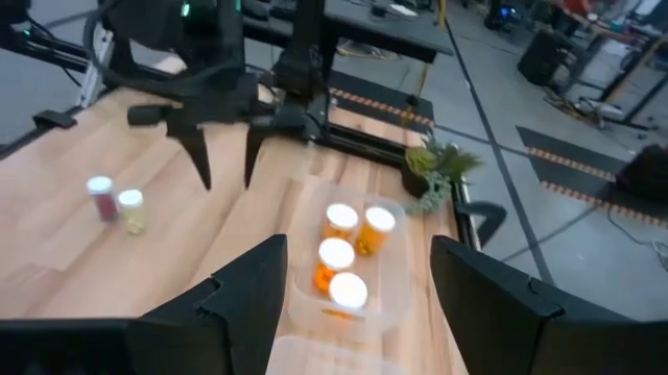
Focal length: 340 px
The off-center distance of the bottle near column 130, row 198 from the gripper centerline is twenty-six centimetres to the left.
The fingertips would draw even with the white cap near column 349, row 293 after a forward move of twenty-three centimetres.
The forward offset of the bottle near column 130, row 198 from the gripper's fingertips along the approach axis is twenty-nine centimetres.
